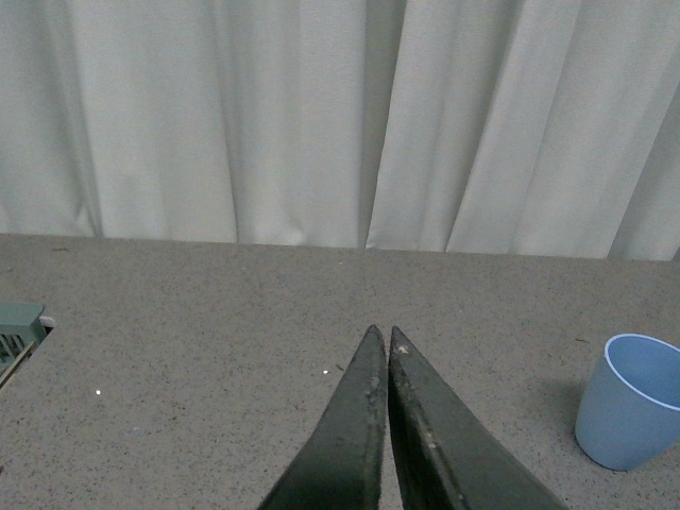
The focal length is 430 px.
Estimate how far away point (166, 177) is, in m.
0.597
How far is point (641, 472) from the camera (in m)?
0.372
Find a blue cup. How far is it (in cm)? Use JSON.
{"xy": [629, 411], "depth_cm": 32.8}
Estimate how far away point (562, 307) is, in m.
0.566
